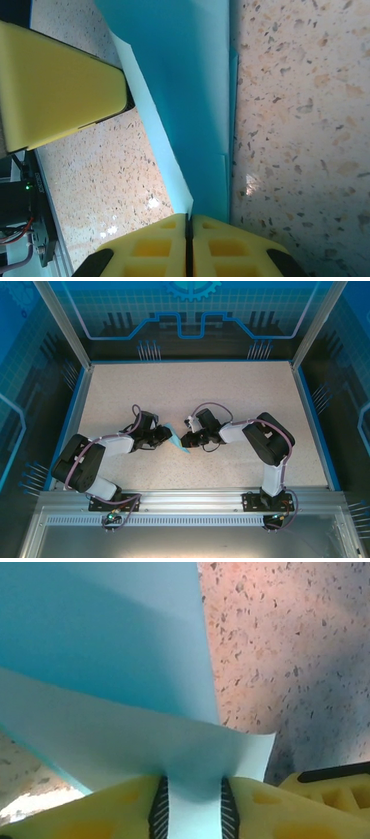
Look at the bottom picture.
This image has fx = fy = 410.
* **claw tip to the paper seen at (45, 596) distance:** 5.5 centimeters
